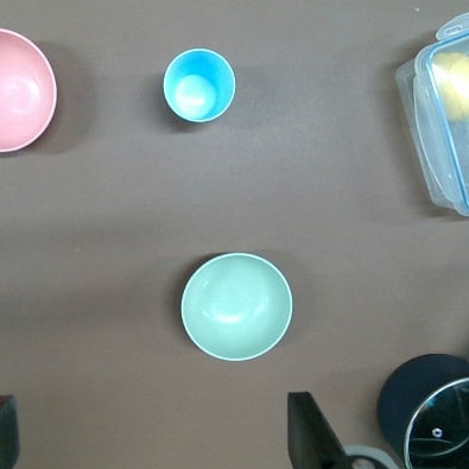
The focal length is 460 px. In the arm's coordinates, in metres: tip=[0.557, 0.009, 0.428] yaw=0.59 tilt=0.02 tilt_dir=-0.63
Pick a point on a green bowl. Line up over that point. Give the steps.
Green bowl: at (235, 298)
Where the gripper would land: (171, 234)
Gap right in the picture ≈ 0.084 m
Gap up in the picture ≈ -0.084 m
Picture right, in the arm's axes = (cos(yaw), sin(yaw)) = (cos(0.59), sin(0.59)) = (0.831, 0.556)
Picture up, in the arm's axes = (-sin(yaw), cos(yaw)) = (-0.556, 0.831)
Move = gap right × picture right + gap up × picture up = 0.084 × (0.831, 0.556) + (-0.084) × (-0.556, 0.831) = (0.117, -0.023) m
New position = tip + move = (0.557, 0.009) + (0.117, -0.023) = (0.674, -0.014) m
Distance to move = √(0.117² + (-0.023)²) = 0.119 m
Lined up before the move (within 0.02 m)? 0.119 ≥ 0.02, so no
